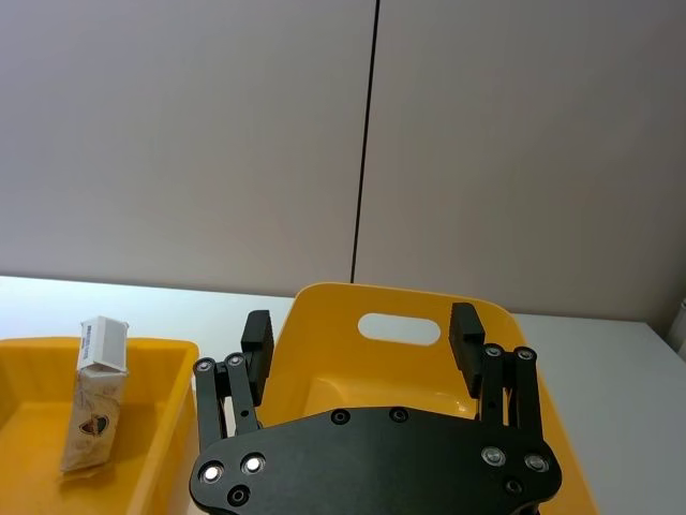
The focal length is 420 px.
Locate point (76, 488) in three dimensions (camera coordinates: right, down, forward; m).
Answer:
(-0.209, 0.181, 0.326)

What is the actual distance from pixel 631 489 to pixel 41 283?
0.700 metres

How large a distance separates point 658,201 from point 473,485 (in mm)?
520

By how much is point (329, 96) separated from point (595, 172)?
0.306 meters

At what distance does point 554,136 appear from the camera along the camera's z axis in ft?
1.465

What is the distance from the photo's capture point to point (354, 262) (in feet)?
1.843

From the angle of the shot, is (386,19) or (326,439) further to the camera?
(386,19)

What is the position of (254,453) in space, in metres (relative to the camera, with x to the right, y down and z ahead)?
(-0.024, 0.052, 0.112)

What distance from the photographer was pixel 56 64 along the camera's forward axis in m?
0.435

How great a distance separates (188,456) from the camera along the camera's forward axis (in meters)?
0.357

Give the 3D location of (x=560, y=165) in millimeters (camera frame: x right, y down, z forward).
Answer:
(239, -101, 465)

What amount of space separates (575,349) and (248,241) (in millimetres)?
434

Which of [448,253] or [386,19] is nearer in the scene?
[386,19]

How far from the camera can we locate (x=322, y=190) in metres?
0.503

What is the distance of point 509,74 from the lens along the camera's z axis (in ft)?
1.364

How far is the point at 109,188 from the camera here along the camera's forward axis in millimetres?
509

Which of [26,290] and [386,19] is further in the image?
[26,290]

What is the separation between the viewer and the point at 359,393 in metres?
0.438

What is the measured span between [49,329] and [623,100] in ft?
2.204

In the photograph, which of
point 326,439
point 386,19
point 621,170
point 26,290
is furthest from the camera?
point 26,290

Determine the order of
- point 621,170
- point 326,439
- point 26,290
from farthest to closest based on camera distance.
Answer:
1. point 26,290
2. point 621,170
3. point 326,439

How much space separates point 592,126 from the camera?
43.8cm

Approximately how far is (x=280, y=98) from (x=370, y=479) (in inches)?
16.38
